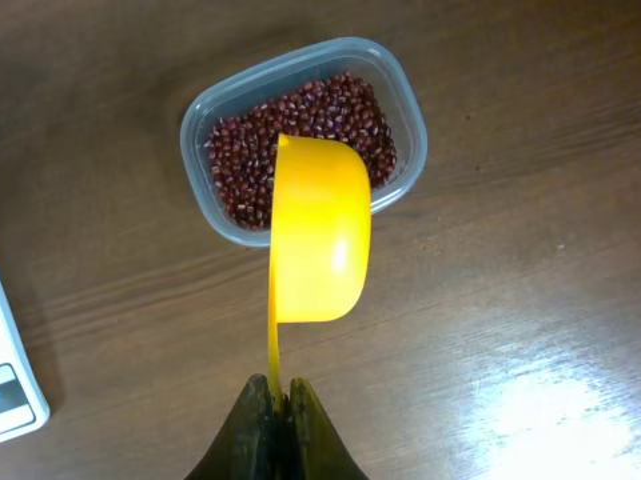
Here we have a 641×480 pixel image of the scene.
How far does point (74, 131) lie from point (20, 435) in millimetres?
264

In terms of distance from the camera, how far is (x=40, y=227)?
360 mm

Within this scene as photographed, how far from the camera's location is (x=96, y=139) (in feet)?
1.191

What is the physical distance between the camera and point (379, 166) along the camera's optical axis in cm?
32.6

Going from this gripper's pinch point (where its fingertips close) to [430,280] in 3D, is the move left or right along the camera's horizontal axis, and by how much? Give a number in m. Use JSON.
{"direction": "right", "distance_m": 0.099}

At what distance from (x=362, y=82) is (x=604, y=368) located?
0.305 metres

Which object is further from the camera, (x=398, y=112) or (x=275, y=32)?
(x=275, y=32)

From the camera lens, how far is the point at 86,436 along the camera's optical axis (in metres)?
0.358

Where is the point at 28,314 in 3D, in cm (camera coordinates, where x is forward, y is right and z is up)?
(35.8, -25.6, -6.5)

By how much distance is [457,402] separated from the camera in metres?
0.370

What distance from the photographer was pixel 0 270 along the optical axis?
35.8 cm

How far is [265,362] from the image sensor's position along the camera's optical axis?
1.197ft

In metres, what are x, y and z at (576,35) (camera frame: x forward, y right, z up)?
(0.376, 0.212, 0.171)

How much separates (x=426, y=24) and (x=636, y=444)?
38.9cm

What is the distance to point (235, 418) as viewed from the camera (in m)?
0.071

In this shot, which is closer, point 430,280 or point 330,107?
point 330,107

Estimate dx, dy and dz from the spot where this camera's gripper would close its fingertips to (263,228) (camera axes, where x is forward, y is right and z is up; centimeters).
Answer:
(22.6, -3.4, 4.3)

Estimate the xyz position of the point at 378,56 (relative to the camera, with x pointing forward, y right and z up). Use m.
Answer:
(0.295, 0.039, 0.124)

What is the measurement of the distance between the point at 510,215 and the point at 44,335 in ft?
1.350

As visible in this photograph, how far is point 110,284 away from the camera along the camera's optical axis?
0.361 metres

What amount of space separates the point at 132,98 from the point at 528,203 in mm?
348

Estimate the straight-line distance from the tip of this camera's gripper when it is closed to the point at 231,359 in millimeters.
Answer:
285

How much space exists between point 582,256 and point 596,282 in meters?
0.023

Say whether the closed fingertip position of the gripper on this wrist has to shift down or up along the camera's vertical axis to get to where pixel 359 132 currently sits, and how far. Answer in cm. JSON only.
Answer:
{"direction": "up", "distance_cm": 11.5}
